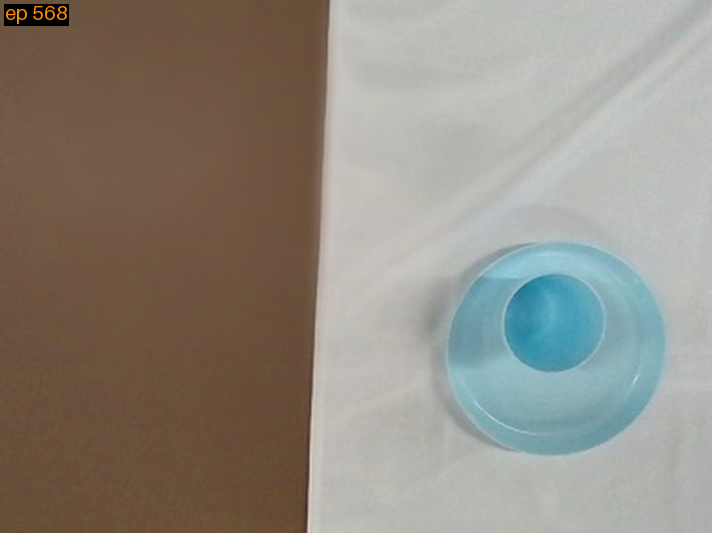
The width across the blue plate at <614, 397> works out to 0.189 meters.
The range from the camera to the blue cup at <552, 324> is 0.595 meters.
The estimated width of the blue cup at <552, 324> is 0.186 meters.
